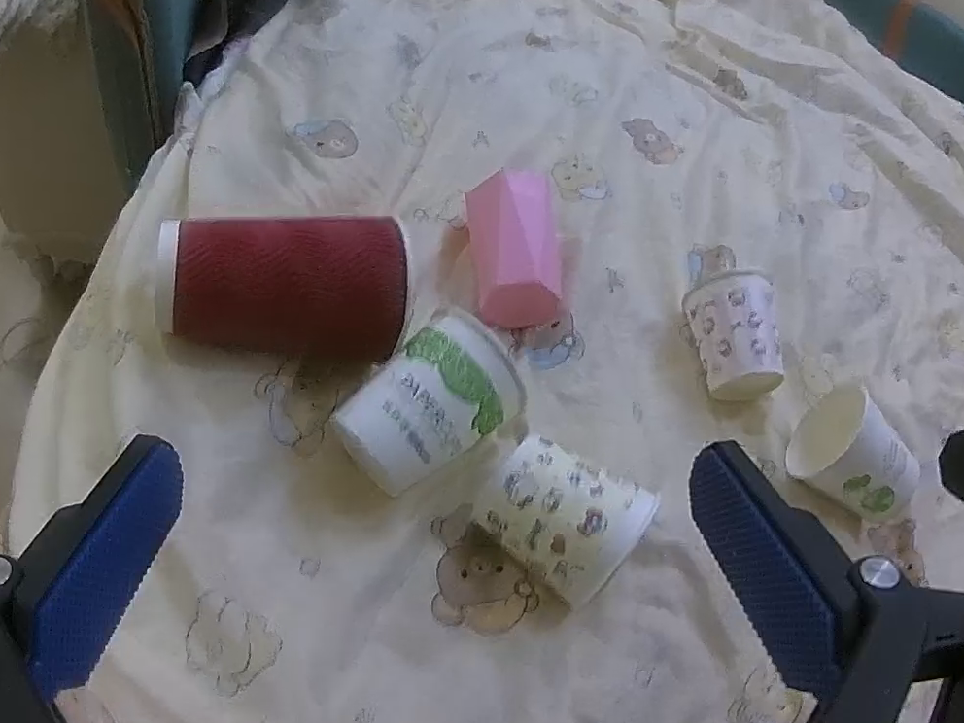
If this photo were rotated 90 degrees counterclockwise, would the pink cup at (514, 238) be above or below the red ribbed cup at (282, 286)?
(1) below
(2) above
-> 2
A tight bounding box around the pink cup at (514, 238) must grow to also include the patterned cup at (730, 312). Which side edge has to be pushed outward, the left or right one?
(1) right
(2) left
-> 1
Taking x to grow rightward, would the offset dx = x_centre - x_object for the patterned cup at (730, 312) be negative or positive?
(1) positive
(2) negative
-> 2
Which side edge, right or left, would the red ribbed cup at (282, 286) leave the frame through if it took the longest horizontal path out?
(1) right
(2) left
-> 1
